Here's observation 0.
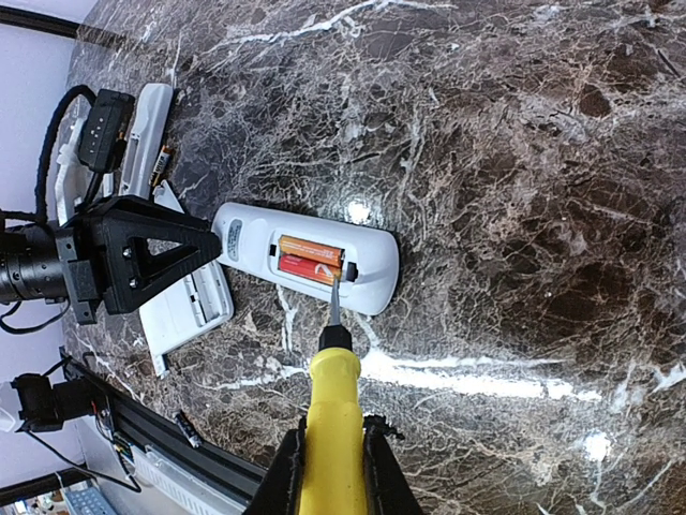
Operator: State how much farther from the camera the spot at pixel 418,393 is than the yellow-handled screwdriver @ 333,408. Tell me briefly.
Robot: The spot at pixel 418,393 sits 8.8 cm further back.
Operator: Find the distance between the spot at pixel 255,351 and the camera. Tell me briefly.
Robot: That's 25.9 cm.
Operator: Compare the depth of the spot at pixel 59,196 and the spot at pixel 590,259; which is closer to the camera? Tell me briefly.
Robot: That's the spot at pixel 590,259.
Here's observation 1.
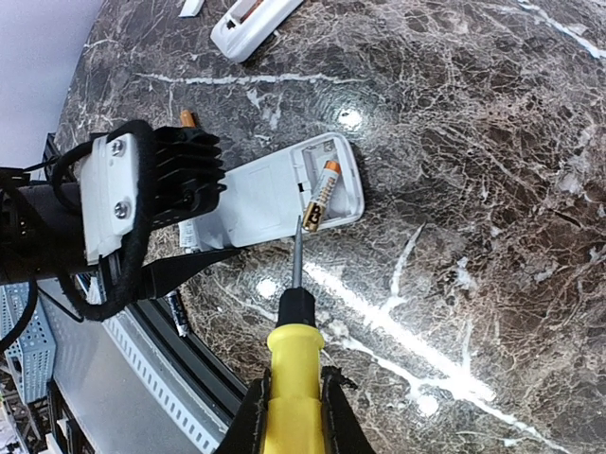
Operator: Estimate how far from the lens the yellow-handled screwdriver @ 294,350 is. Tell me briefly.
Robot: About 9.3 cm from the camera.
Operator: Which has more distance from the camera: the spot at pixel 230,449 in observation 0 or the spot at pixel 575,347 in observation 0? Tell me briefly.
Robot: The farther one is the spot at pixel 230,449 in observation 0.
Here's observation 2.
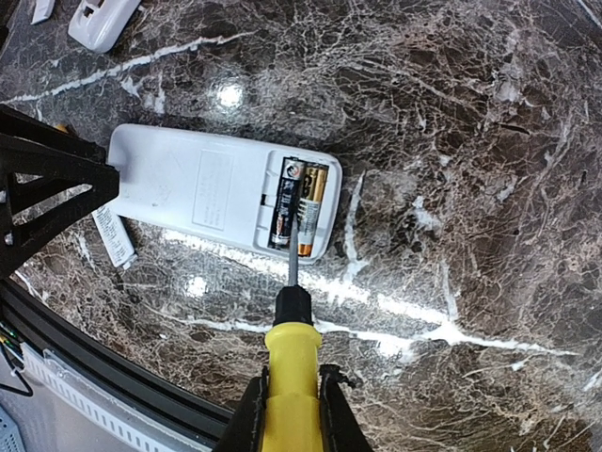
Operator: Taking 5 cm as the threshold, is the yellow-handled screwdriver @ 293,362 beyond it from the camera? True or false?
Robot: true
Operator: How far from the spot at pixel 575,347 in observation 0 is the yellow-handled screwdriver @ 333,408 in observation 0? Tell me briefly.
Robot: ~12.1 cm
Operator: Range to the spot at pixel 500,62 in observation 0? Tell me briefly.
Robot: About 15.6 cm from the camera.
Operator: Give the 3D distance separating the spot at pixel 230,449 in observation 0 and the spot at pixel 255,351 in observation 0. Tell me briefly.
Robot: About 10.9 cm apart.
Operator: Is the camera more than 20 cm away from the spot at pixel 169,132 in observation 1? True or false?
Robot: false
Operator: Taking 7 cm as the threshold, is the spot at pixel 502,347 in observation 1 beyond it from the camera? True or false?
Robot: true
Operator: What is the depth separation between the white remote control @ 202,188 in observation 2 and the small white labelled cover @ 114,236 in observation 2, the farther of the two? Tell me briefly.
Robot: About 3.6 cm.
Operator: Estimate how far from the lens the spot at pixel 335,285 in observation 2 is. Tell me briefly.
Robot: That's 16.9 cm.
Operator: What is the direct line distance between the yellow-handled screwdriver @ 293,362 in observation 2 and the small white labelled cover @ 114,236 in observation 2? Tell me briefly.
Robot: Around 16.0 cm.
